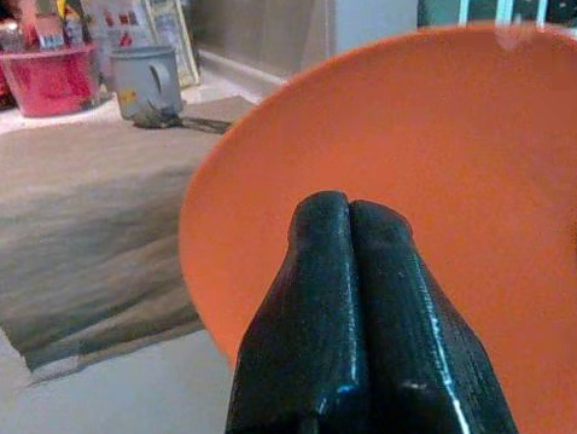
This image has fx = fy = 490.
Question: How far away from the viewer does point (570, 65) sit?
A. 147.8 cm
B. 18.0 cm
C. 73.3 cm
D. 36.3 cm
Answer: B.

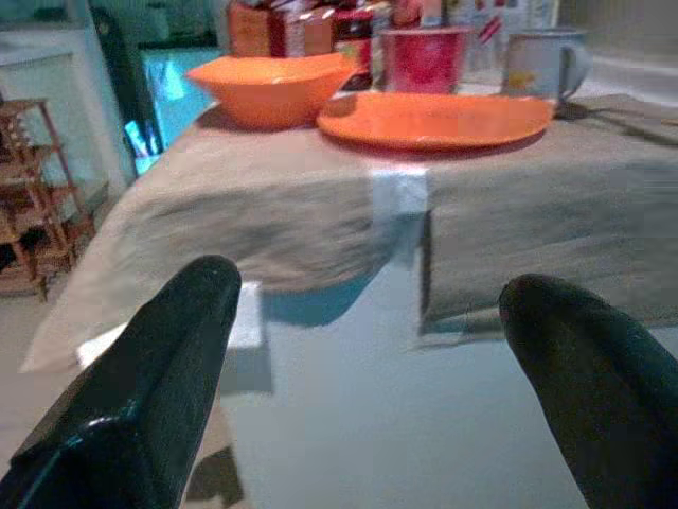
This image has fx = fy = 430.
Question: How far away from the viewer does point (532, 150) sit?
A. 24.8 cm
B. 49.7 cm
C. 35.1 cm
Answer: C.

